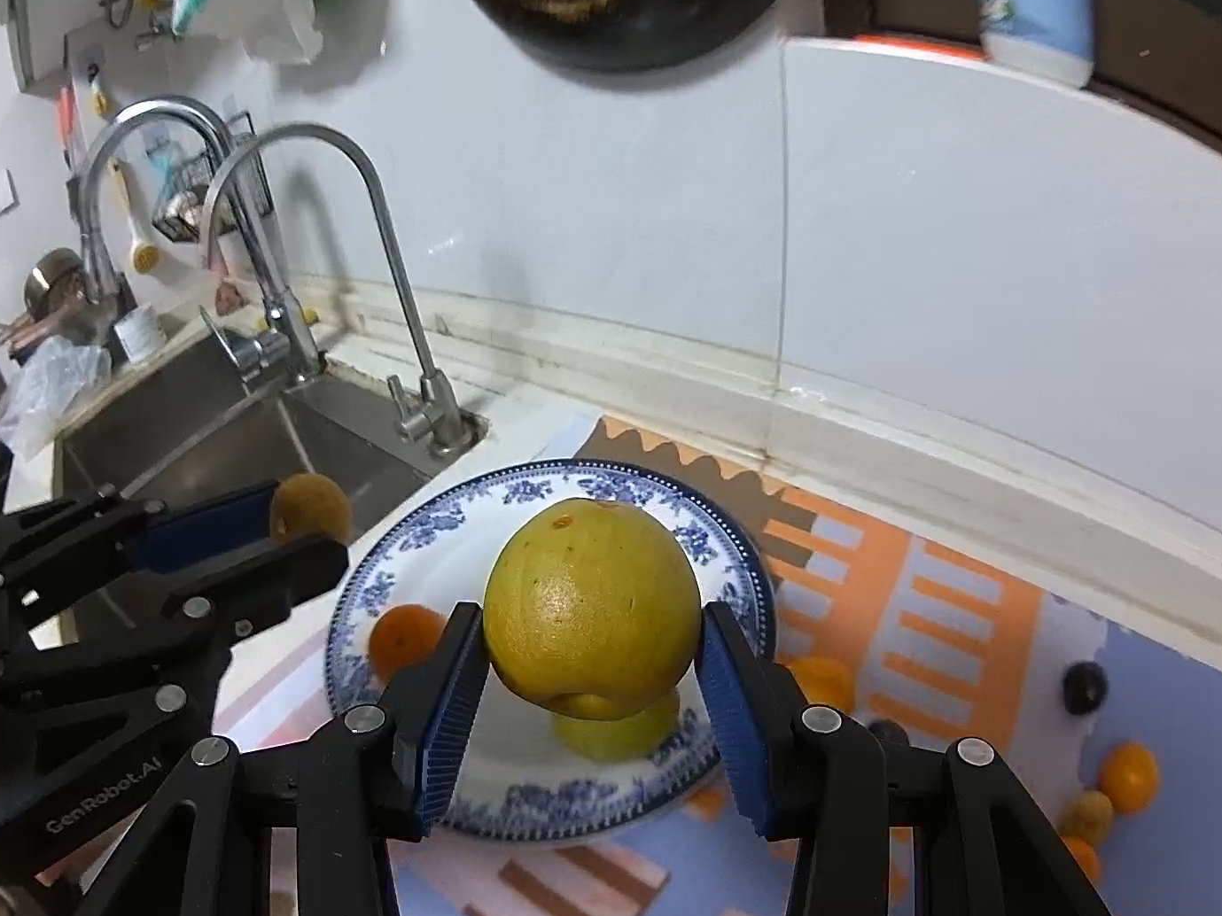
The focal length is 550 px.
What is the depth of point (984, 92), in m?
0.145
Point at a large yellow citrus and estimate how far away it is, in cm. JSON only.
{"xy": [593, 599], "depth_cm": 10.1}
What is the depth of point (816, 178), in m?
0.225
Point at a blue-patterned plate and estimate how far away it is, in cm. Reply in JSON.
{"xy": [531, 816], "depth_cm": 17.7}
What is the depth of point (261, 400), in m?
0.538
